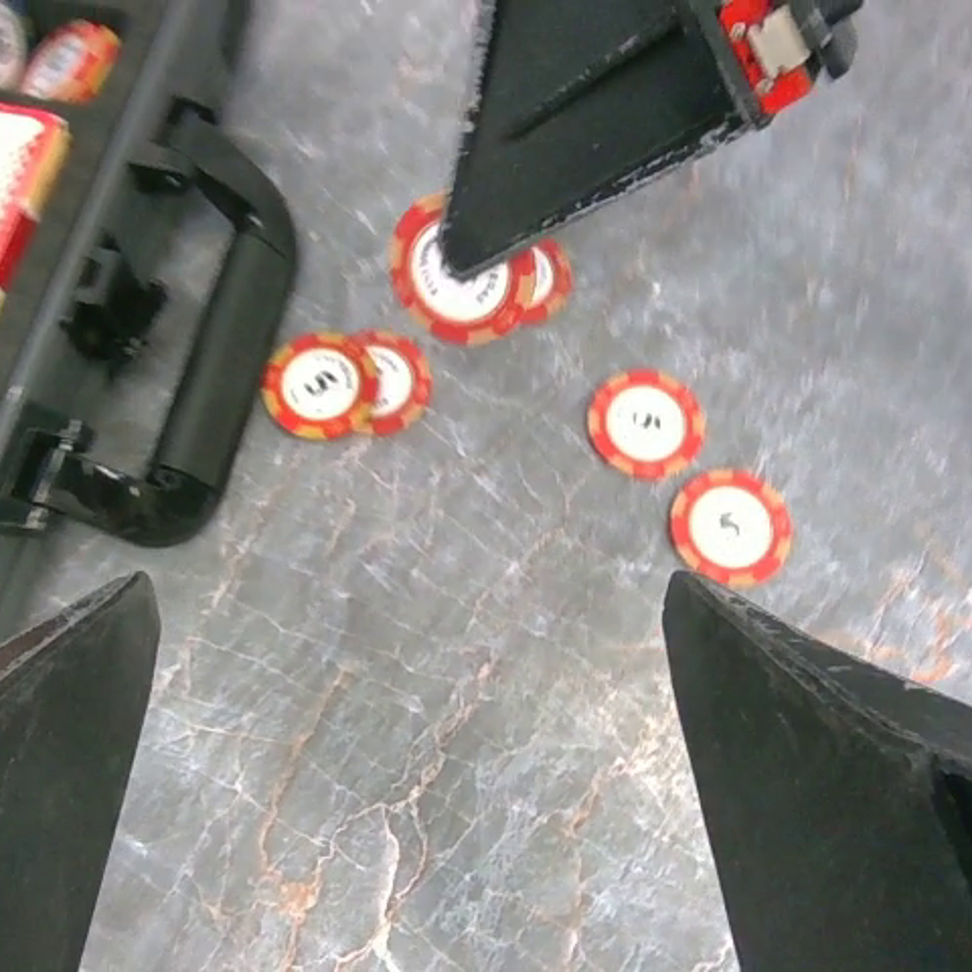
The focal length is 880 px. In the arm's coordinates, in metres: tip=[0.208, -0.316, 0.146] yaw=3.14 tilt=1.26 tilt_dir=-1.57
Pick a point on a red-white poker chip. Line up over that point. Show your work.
Red-white poker chip: at (322, 375)
Going straight down, the gripper lands at: (418, 706)
Gap right in the picture: about -0.031 m
Gap up in the picture: about 0.111 m
Picture right, in the arm's axes = (cos(yaw), sin(yaw)) = (cos(3.14), sin(3.14)) = (-1.000, 0.002)
Picture up, in the arm's axes = (-sin(yaw), cos(yaw)) = (-0.002, -1.000)
Move = gap right * picture right + gap up * picture up = -0.031 * (-1.000, 0.002) + 0.111 * (-0.002, -1.000) = (0.031, -0.111) m
New position = tip + move = (0.208, -0.316) + (0.031, -0.111) = (0.239, -0.427) m
Length of the move = sqrt(0.031^2 + (-0.111)^2) = 0.115 m
Lined up before the move (within 0.02 m)? 0.115 >= 0.02, so no
